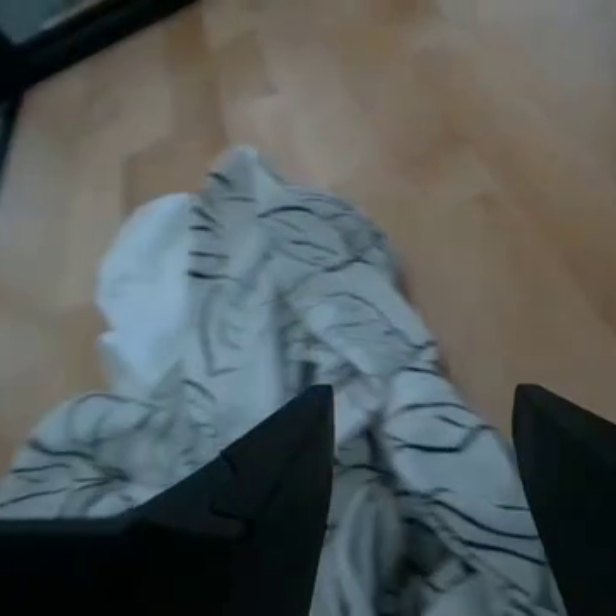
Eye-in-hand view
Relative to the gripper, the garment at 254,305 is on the left.
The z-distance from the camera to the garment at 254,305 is 211 mm.
